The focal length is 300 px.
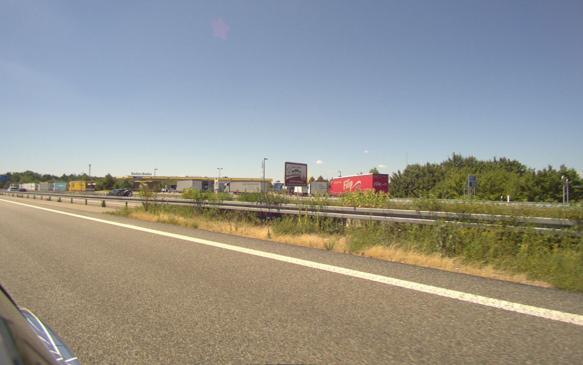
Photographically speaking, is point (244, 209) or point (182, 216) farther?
point (182, 216)

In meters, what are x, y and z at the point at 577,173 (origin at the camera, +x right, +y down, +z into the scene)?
(31.04, -0.81, 32.38)

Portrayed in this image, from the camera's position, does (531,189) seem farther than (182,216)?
Yes

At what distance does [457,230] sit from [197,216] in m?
9.58

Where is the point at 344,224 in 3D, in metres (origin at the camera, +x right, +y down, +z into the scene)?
(1.64, 1.18, 8.66)

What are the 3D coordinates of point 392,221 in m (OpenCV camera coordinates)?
(2.75, 1.02, 7.88)

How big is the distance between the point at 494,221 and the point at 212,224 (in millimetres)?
8802

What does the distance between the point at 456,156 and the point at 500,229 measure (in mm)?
48871

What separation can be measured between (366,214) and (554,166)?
4007cm

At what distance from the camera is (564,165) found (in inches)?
1353

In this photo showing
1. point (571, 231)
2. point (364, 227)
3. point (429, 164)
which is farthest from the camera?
point (429, 164)

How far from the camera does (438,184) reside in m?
45.6

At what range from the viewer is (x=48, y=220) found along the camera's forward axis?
13265mm

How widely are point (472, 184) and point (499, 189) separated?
15.7 ft

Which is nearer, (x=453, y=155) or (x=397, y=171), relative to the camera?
(x=453, y=155)

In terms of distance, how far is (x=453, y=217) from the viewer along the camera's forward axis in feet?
22.0

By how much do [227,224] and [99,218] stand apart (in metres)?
6.77

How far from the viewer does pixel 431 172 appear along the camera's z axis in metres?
47.0

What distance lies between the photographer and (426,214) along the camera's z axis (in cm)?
699

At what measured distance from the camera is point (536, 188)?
114 ft

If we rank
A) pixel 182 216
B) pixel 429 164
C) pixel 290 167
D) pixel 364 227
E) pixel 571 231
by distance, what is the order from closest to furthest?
pixel 571 231 < pixel 364 227 < pixel 182 216 < pixel 290 167 < pixel 429 164

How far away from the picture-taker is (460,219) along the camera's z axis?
6571 mm

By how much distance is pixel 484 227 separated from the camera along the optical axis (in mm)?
6229
